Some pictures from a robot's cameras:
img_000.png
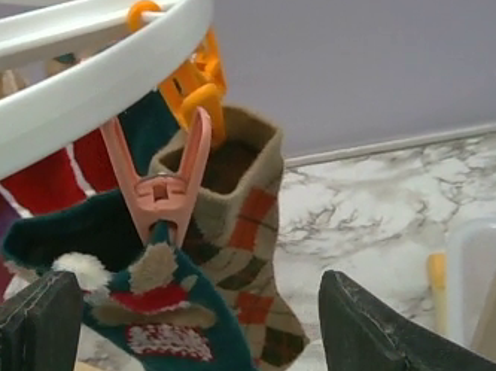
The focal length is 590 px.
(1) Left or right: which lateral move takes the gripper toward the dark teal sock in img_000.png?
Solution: left
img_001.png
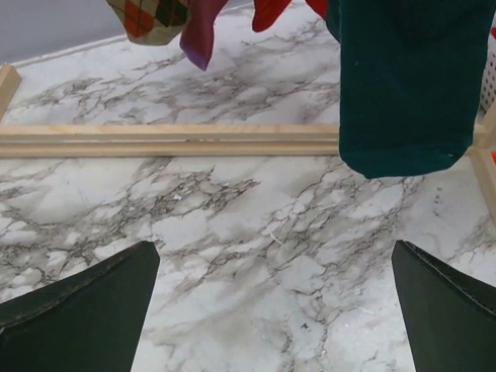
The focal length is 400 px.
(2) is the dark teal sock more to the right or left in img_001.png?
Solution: right
